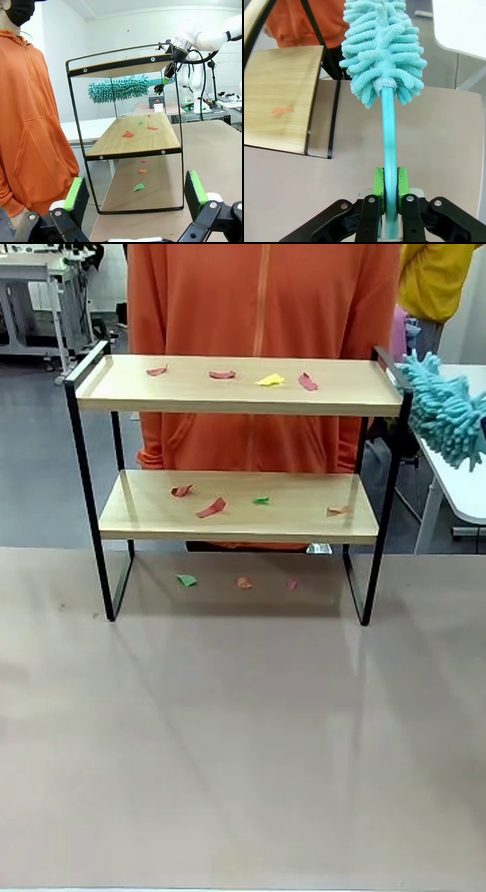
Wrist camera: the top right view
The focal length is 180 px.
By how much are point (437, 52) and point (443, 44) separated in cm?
96.5

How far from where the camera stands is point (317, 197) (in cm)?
43.0

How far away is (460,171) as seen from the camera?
0.39m

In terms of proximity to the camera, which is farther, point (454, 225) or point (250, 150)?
point (250, 150)

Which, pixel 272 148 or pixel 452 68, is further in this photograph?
pixel 452 68

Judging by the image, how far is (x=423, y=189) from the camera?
393 millimetres

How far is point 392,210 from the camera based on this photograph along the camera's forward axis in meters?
0.12

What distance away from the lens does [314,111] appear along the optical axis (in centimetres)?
48.4

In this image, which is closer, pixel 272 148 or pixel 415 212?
pixel 415 212

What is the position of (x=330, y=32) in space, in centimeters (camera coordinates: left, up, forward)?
(9.8, 24.4, 46.5)

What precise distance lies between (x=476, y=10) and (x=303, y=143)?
639 mm

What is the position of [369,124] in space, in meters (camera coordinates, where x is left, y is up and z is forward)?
(-0.011, -0.009, 0.450)

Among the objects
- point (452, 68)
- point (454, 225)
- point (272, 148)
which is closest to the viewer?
point (454, 225)

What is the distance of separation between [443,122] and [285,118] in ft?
1.15

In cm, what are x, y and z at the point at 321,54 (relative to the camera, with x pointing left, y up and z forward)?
(8.4, 12.6, 32.9)

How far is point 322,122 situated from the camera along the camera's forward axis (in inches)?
18.64

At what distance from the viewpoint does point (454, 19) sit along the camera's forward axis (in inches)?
17.95

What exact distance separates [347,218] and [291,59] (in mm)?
334

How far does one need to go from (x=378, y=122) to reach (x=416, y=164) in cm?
13.6

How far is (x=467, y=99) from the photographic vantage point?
0.42 metres

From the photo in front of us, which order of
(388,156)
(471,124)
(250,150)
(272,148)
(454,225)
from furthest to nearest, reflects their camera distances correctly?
1. (250,150)
2. (471,124)
3. (272,148)
4. (388,156)
5. (454,225)

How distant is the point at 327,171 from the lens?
17.39 inches

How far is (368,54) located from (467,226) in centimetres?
13.3
